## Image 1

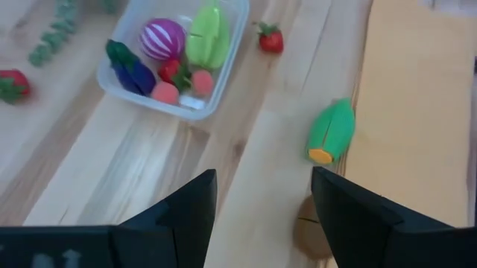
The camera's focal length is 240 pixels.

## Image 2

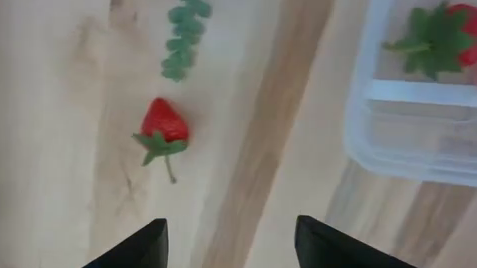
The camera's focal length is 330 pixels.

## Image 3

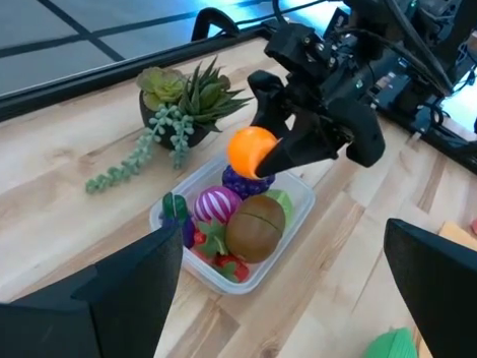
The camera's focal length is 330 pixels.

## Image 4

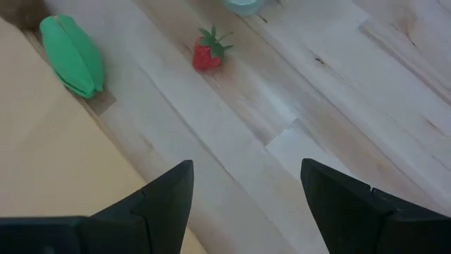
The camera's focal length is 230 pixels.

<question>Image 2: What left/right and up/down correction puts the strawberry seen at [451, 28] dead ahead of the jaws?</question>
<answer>Right by 115 millimetres, up by 70 millimetres.</answer>
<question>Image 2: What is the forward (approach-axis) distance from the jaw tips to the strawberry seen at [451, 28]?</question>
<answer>79 millimetres.</answer>
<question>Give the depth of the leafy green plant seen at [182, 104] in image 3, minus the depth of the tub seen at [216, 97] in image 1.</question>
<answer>143 millimetres.</answer>
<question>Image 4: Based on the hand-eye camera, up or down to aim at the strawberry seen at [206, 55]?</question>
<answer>Up.</answer>
